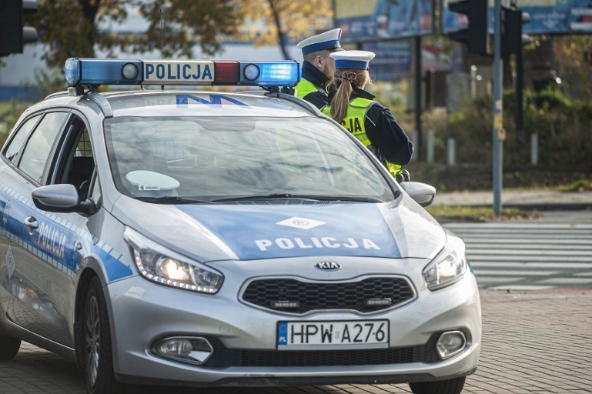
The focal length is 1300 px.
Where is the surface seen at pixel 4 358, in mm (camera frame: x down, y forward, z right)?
(995, 7993, -1792)

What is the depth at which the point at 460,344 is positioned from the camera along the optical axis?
20.3 ft

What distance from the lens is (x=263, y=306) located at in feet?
18.7

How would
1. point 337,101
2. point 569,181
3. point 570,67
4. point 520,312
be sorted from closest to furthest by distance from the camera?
point 337,101 < point 520,312 < point 569,181 < point 570,67

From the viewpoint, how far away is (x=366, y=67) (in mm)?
8568

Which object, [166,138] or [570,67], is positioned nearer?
[166,138]

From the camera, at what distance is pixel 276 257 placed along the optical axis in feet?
19.0

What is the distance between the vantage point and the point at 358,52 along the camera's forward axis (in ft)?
27.5

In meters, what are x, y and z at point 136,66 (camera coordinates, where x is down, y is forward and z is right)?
(-0.75, 7.43, -0.91)

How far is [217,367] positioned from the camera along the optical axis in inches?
226

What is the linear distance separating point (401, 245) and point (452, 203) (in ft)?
59.4

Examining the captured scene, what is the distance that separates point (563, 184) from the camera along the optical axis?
91.5 feet

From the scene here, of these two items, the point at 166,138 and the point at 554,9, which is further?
the point at 554,9

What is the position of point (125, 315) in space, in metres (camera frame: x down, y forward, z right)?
(0.53, 5.83, -0.76)

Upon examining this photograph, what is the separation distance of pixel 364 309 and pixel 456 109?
28.5 metres

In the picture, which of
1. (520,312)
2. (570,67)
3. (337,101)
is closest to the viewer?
(337,101)

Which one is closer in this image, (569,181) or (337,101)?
(337,101)

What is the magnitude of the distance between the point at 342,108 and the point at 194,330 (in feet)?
9.77

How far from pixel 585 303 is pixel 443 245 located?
514cm

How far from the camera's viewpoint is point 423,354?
6.00 meters

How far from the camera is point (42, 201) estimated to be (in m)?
6.51

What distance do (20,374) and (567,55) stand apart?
3049 cm

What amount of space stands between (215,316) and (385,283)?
2.60ft
